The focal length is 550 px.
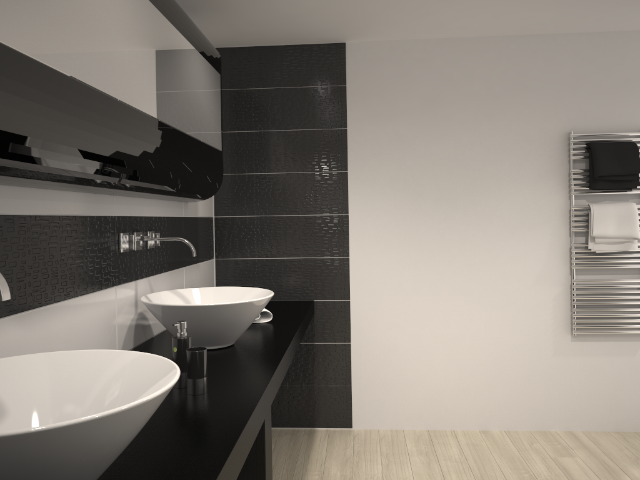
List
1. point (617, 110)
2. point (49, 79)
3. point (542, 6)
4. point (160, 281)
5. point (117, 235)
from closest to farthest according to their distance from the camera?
point (49, 79) < point (117, 235) < point (160, 281) < point (542, 6) < point (617, 110)

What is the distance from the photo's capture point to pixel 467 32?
3.47 meters

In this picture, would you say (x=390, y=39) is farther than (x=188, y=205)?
Yes

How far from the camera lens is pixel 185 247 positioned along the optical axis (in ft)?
10.1

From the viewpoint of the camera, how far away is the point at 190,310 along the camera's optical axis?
2.11m

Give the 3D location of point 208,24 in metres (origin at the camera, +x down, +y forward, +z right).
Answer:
(-1.16, 3.25, -0.65)

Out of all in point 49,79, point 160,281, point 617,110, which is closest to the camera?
point 49,79

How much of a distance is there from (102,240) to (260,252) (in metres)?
1.64

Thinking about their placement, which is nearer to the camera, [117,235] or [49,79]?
[49,79]

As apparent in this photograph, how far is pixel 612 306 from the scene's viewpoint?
350 cm

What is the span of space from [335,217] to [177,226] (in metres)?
1.10

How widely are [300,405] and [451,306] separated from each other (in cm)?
118

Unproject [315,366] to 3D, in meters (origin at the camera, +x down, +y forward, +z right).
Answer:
(0.95, 3.63, -0.03)

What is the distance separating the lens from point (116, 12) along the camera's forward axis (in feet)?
5.33

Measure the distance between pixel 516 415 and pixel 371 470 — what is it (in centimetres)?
111

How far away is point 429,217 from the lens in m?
3.58

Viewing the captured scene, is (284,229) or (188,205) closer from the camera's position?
(188,205)

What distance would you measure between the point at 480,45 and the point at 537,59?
0.37 meters

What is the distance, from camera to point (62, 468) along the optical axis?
0.94 m

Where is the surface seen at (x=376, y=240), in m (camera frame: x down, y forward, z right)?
(0.12, 3.60, 0.37)

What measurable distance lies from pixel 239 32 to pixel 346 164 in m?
1.05

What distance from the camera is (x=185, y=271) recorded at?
3.06 metres

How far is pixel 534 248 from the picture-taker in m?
3.53
